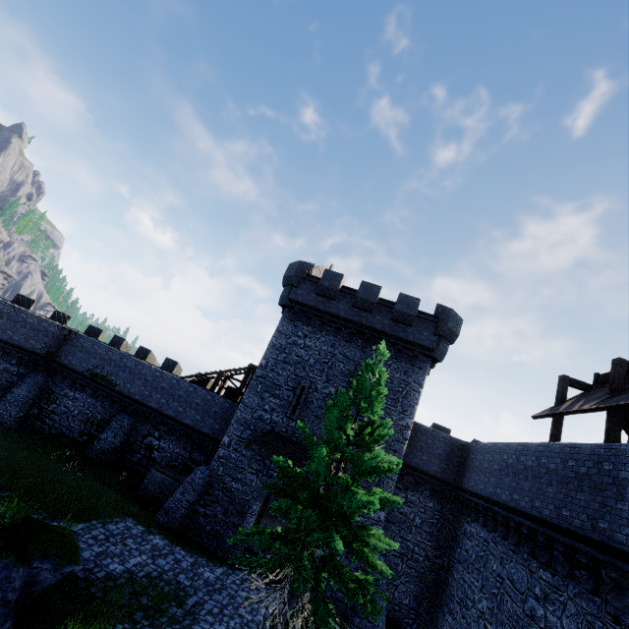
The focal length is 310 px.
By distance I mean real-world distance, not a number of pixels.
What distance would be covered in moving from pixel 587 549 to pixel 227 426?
1877cm

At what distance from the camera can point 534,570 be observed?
425 inches

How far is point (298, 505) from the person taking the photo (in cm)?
895

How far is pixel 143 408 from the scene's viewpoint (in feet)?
74.4

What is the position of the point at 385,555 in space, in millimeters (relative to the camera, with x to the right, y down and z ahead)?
(4082, 13821, 18016)

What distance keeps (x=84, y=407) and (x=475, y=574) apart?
26.6 metres

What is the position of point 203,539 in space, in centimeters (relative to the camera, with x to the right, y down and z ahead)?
(-569, 1156, 1619)

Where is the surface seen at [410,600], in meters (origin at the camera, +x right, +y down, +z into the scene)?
(5.24, 15.66, 17.19)

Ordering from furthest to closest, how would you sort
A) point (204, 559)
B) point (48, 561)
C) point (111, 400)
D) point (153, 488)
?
point (111, 400) → point (153, 488) → point (204, 559) → point (48, 561)

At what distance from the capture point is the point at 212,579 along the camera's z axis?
1355cm

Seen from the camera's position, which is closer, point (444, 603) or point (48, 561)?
point (48, 561)

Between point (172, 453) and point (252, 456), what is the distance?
24.7ft

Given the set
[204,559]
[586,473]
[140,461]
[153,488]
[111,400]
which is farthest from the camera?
[111,400]

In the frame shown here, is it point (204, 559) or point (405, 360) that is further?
point (405, 360)

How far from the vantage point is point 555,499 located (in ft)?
33.6

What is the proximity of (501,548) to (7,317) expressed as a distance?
110 ft

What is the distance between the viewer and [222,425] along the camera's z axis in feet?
71.1

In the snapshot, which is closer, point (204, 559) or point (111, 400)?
point (204, 559)

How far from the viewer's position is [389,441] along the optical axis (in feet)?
57.6

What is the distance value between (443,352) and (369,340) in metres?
4.46

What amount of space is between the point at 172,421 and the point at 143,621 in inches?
519

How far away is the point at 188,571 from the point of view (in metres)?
13.3

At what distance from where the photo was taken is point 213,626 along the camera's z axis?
1088cm
